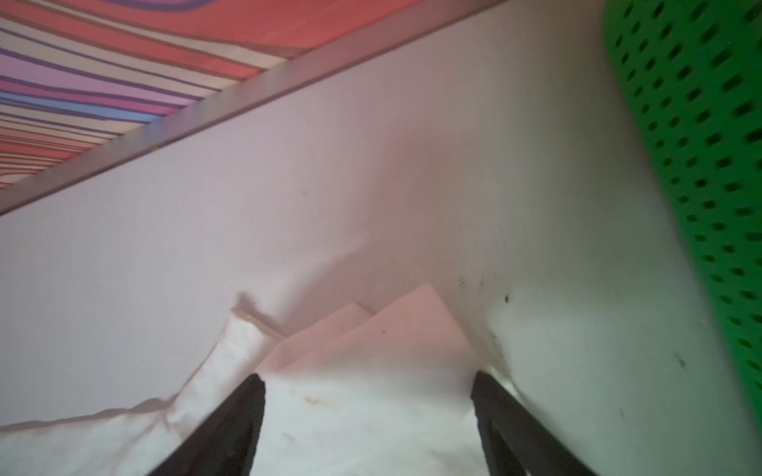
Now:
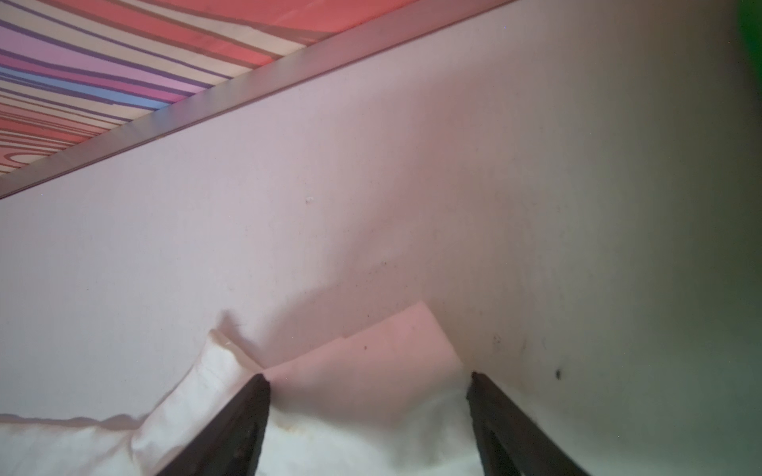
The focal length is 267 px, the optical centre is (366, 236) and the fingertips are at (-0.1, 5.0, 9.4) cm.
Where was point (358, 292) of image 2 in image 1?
[356, 261]
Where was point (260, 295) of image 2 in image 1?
[272, 276]
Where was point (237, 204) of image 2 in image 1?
[241, 200]
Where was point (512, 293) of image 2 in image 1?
[470, 246]
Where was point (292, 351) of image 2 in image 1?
[305, 316]
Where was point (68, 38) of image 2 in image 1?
[65, 62]
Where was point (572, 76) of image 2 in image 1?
[500, 81]
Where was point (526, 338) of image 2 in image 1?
[483, 276]
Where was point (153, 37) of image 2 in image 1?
[148, 58]
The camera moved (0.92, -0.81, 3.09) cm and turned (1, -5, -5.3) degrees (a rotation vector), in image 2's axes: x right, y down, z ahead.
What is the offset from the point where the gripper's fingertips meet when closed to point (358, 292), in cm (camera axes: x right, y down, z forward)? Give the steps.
In image 1: (356, 261)
Lens distortion: small
With the camera's turn undone = (356, 261) rotated by (-1, 5, 5.3) degrees = (377, 266)
Disparity in y = 266 − 292 = -26 px
Pixels from centre = 266 − 236 = 30 px
Depth = (focal length × move down − pixels from centre × move ahead) / disparity = (267 × (-0.81) − 30 × 3.09) / (-26) = (-216.27 − 92.7) / (-26) = -308.97 / (-26) = 11.9 cm
Right of the camera ≈ -0.4 cm
Down from the camera ≈ 2.3 cm
Offset = (right, down, depth) − fingertips = (-0.4, 2.3, 11.9) − (-0.1, 5.0, 9.4) = (-0.3, -2.7, 2.5) cm
Would the fingertips close on that exact spot? no
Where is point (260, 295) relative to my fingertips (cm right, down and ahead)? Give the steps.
In image 1: (272, 276)
Lens distortion: small
With the camera's turn undone = (272, 276) rotated by (-1, 5, 5.3) degrees = (294, 272)
Disparity in x = 294 − 260 = 34 px
Pixels from centre = 294 − 366 = -72 px
Depth = (focal length × move right − pixels from centre × move ahead) / disparity = (267 × 0.92 − (-72) × 3.09) / 34 = (245.64 − (-222.48)) / 34 = 468.12 / 34 = 13.8 cm
Right of the camera ≈ -5.5 cm
Down from the camera ≈ 2.8 cm
Offset = (right, down, depth) − fingertips = (-5.5, 2.8, 13.8) − (-0.1, 5.0, 9.4) = (-5.4, -2.2, 4.4) cm
Would the fingertips close on that exact spot? no
